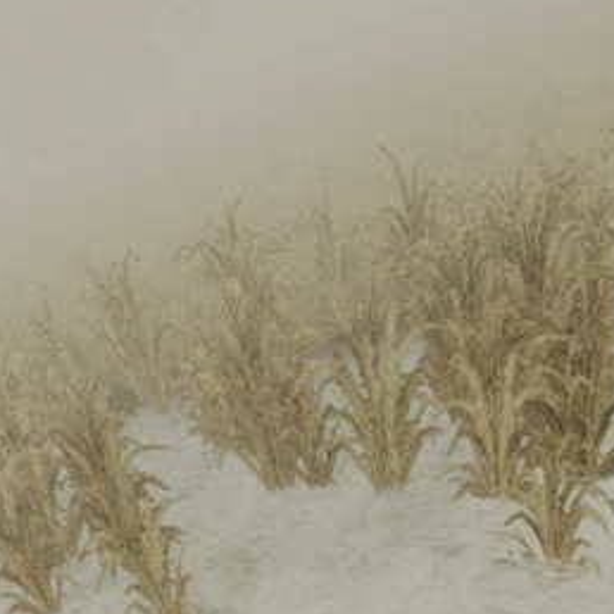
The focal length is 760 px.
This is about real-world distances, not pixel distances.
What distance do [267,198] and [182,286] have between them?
397cm

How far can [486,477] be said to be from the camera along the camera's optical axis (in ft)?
18.9

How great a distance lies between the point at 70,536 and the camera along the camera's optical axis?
596cm

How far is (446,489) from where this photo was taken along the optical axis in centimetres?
638

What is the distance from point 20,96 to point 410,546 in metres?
28.3

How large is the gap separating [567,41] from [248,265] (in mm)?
17855

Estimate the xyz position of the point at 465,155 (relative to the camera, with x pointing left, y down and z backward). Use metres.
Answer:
(-2.47, -2.36, -14.59)

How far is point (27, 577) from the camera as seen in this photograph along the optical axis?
4.93 meters

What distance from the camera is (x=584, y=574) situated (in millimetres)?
5307

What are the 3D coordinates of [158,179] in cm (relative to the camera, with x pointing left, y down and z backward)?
(426, -342, -2199)

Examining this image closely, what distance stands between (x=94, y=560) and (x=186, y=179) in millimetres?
15002

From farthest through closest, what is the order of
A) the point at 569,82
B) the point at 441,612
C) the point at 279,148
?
1. the point at 279,148
2. the point at 569,82
3. the point at 441,612

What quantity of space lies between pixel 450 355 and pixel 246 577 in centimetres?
232

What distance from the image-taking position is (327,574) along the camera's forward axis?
223 inches

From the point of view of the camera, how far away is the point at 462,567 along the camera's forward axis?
5.53m

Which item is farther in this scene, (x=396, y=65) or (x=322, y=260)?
(x=396, y=65)

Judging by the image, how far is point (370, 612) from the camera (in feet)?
17.2

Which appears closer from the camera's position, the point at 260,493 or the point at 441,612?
the point at 441,612

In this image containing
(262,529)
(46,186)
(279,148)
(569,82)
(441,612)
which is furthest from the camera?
(46,186)

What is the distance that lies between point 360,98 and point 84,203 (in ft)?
29.9

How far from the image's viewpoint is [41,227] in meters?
22.0

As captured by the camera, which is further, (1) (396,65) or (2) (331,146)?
(1) (396,65)
